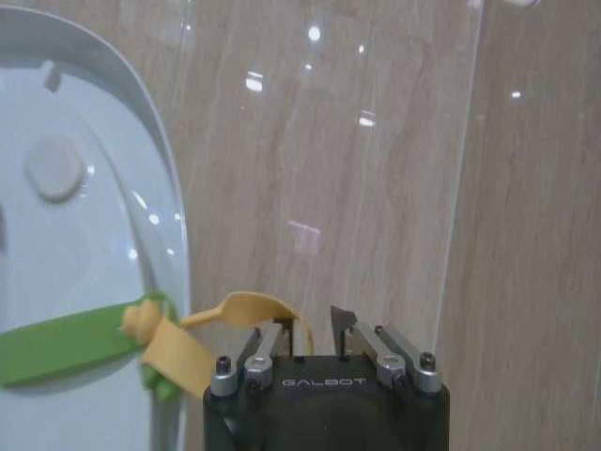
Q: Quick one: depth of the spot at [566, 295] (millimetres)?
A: 294 millimetres
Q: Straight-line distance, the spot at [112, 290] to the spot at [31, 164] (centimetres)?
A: 8.6 centimetres
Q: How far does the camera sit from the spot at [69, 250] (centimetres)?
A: 17.5 centimetres
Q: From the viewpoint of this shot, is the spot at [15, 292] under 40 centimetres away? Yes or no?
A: yes
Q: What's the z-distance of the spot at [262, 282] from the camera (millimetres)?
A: 476 millimetres
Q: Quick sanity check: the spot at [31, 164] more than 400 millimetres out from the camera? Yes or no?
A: no
